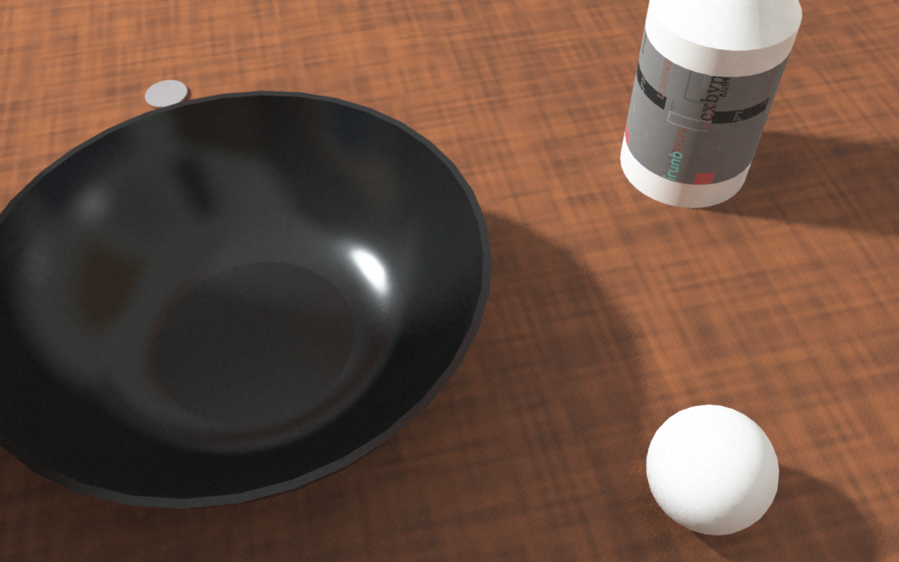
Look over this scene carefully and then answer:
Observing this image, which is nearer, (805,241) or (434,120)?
(805,241)

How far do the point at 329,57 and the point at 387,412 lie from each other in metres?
0.238

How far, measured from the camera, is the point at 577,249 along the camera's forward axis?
38.1 cm

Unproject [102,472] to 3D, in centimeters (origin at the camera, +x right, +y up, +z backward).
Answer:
(-11.3, -6.3, -28.3)

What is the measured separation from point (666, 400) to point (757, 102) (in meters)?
0.127

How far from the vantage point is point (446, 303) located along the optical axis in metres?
0.328

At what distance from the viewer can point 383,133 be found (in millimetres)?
360

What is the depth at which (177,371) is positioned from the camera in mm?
340

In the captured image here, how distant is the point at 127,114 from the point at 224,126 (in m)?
0.099

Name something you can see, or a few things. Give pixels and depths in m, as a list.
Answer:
- bowl [233, 298]: 0.362 m
- ball [712, 470]: 0.271 m

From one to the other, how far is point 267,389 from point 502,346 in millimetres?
94

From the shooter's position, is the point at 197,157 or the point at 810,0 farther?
the point at 810,0

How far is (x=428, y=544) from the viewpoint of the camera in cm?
29.9

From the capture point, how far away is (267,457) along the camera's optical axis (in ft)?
1.014

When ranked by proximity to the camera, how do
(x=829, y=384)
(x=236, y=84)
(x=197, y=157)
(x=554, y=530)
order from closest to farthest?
(x=554, y=530) < (x=829, y=384) < (x=197, y=157) < (x=236, y=84)

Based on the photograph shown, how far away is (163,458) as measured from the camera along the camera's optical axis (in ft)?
1.005

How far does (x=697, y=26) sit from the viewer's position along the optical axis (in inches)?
12.96

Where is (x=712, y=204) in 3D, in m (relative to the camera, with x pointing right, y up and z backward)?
(0.121, 0.035, -0.396)
